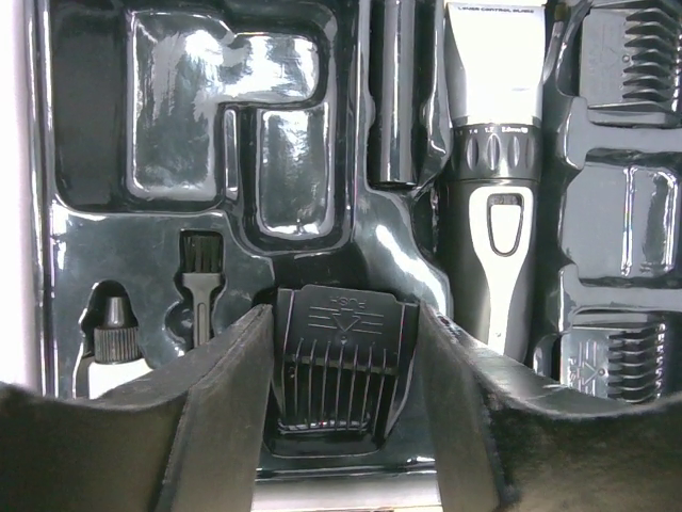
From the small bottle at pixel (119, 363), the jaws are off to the right as seen in the photo.
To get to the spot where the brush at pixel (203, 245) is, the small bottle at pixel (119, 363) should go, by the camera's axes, 29 mm to the right, 41 mm up and 0 mm forward.
